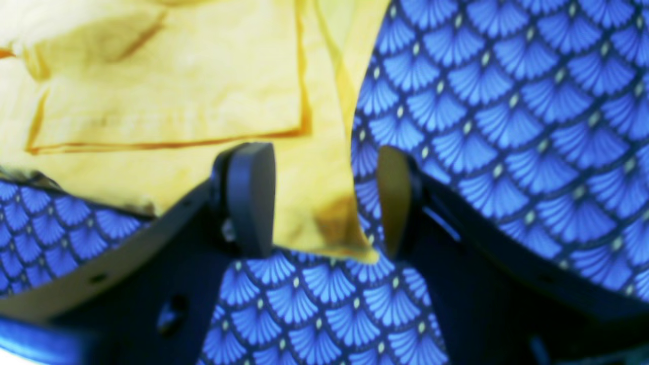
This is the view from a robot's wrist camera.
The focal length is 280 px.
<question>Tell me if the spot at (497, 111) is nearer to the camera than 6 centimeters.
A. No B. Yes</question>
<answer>A</answer>
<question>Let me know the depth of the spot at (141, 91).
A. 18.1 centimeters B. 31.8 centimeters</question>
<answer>A</answer>
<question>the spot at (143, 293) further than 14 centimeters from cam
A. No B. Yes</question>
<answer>A</answer>
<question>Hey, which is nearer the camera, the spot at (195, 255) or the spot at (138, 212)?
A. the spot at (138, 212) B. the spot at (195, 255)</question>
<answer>B</answer>
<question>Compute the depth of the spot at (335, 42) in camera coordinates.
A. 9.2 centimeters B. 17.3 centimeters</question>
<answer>B</answer>
